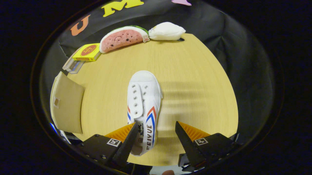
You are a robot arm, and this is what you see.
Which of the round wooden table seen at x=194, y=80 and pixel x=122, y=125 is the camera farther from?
The round wooden table seen at x=194, y=80.
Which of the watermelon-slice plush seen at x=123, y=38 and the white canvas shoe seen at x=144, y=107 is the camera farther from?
The watermelon-slice plush.
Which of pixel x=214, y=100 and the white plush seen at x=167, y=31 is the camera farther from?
The white plush seen at x=167, y=31.
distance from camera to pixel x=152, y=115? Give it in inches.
About 5.7 inches.
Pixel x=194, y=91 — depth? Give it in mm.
About 208 millimetres.
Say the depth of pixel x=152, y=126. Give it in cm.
About 13.5 centimetres.
